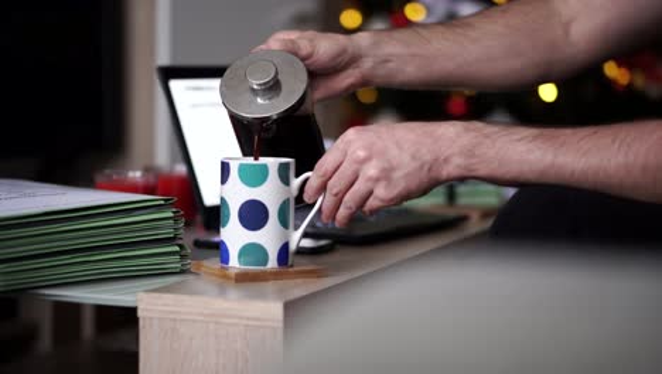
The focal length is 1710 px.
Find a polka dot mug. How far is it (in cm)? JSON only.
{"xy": [259, 211], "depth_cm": 169.3}
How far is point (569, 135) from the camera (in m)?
1.763
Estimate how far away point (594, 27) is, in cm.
224.5
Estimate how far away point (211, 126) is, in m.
2.092
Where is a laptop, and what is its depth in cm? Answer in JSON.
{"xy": [222, 142], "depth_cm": 208.9}
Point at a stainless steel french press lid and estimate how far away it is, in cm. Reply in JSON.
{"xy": [265, 85], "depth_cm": 171.5}
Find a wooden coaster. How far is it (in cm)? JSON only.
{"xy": [255, 274], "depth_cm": 167.9}
